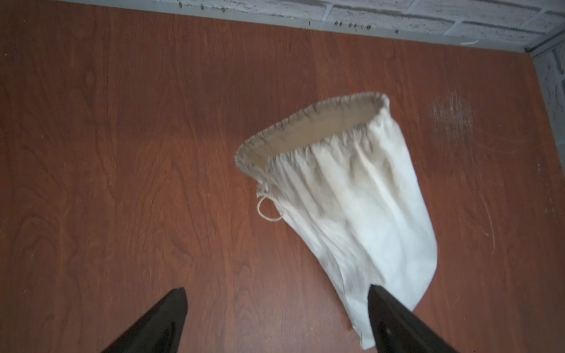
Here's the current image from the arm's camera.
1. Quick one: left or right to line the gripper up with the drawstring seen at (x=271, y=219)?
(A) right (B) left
B
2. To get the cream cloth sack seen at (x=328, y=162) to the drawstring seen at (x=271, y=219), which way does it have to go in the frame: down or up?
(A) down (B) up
A
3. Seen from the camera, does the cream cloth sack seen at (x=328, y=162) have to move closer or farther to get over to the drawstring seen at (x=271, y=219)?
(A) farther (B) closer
A
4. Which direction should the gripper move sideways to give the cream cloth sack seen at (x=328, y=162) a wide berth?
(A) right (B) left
B
